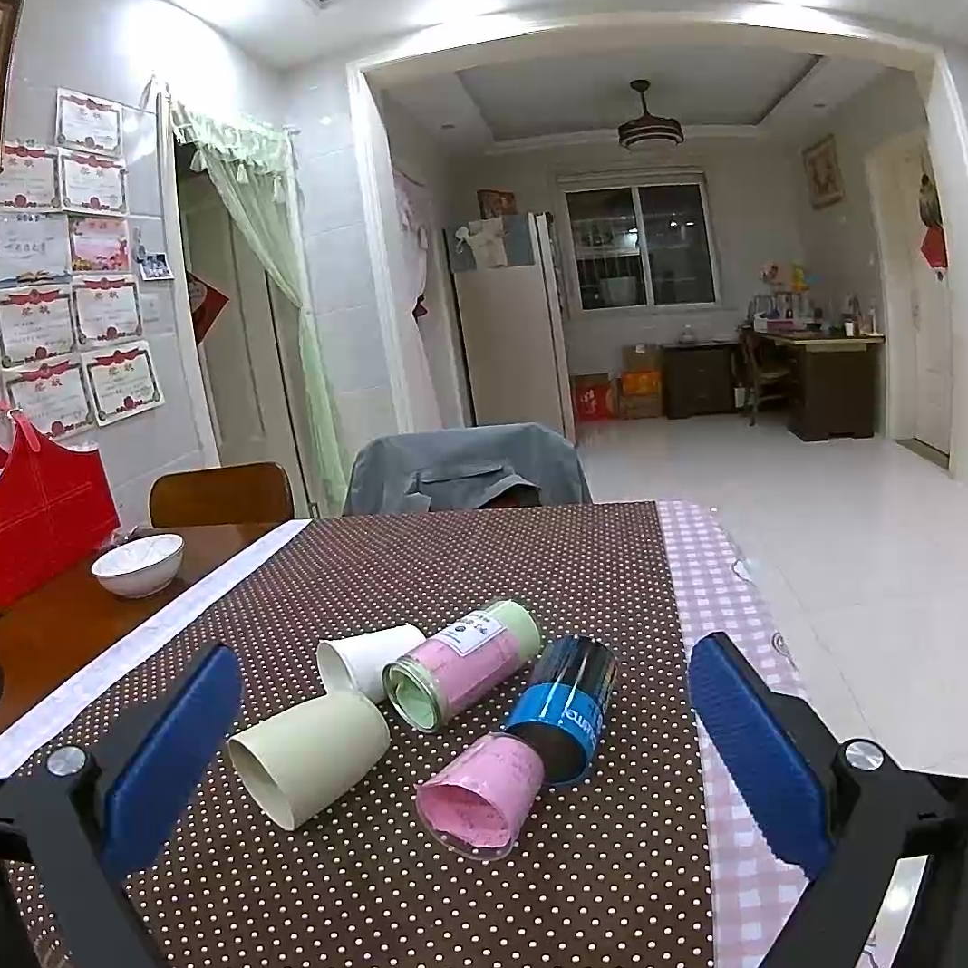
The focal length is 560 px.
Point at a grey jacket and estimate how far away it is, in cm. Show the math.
Pixel: (454, 467)
Opposite edges: (352, 473), (579, 462)
Span in the image = sqrt((579 - 352)^2 + (473 - 462)^2) = 227 px
Actual span: about 49.4 cm
Distance from the camera = focal length * actual span / span in the image = 560 * 49.4 / 227 = 121.9 cm
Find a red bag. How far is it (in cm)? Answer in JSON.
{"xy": [46, 511], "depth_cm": 89.0}
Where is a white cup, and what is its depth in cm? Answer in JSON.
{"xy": [349, 663], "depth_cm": 43.7}
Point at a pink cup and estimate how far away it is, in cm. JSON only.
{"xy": [474, 806], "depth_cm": 31.1}
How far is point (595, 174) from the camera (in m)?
4.48
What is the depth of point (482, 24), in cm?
197.8
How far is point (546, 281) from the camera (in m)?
3.78
